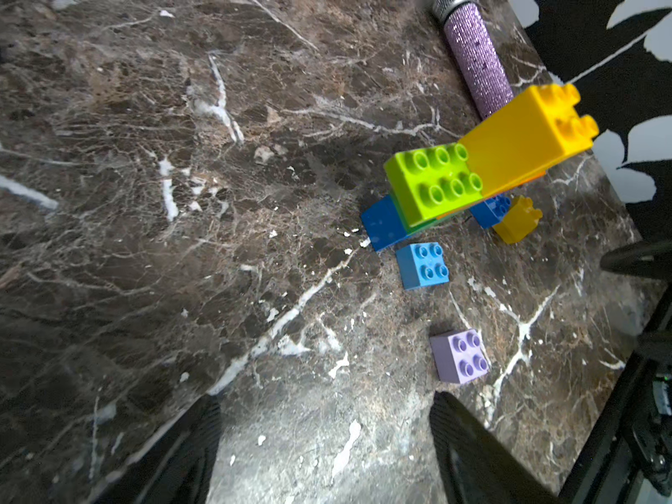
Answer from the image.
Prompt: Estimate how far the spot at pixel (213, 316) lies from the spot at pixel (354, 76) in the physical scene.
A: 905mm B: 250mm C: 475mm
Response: B: 250mm

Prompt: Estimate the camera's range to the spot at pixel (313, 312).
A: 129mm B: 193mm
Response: B: 193mm

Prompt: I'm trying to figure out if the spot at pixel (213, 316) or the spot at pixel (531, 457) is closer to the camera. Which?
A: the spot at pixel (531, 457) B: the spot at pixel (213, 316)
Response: B: the spot at pixel (213, 316)

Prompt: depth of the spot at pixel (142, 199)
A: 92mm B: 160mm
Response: B: 160mm

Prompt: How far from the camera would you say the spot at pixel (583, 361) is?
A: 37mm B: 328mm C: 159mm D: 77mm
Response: B: 328mm

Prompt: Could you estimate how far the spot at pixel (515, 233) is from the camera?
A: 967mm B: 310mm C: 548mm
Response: B: 310mm

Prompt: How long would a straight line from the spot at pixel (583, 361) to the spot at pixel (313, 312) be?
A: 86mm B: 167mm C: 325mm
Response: C: 325mm

